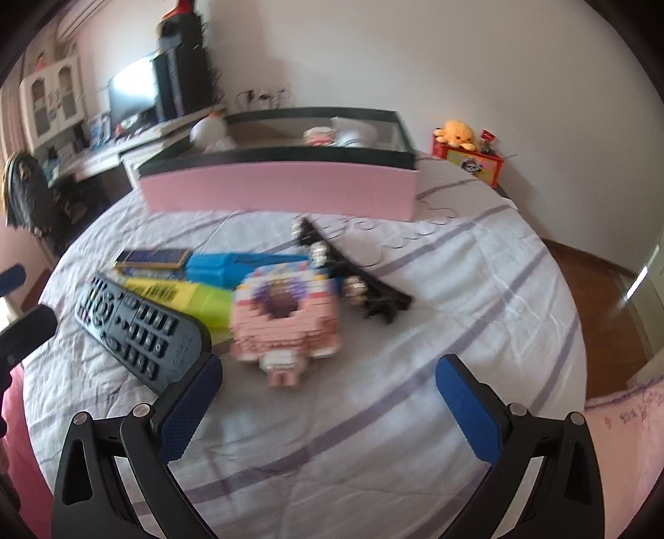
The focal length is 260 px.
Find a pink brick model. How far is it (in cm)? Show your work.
Position in the image: (284, 315)
Edges: (229, 327), (338, 321)
Apparent size = sqrt((338 - 229)^2 + (327 - 321)^2) = 109 px
True size: about 5.0 cm
Depth = focal length * true size / apparent size = 260 * 5.0 / 109 = 11.9 cm
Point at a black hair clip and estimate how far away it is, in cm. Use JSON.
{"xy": [365, 290], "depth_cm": 12.9}
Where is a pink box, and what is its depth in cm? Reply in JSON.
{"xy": [374, 191], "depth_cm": 19.0}
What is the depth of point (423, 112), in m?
0.991
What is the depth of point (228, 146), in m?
0.267
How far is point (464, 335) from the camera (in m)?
0.124
